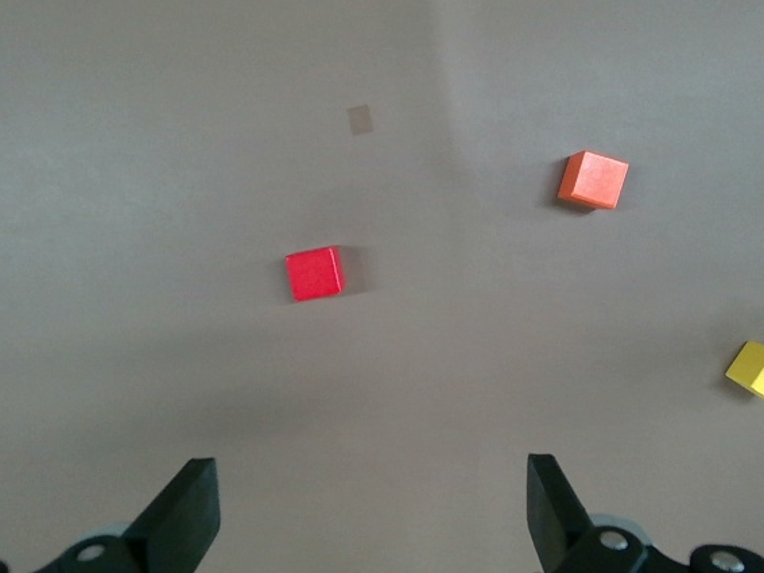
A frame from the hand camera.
Tell me the sideways distance I'd have to cover to line up with the red block seen at (315, 273). Report lengths in centimeters. Number only. Use signs: + is right.
-8.6
How far forward must the end effector still travel before its fingertips come level with the red block seen at (315, 273) (centimeters)? Number only.
37.8
Looking at the wrist camera feed, what's the up/down separation between the red block seen at (315, 273) and the gripper's pointing line (centimeters)? Number only. Positive means down.
-2.5
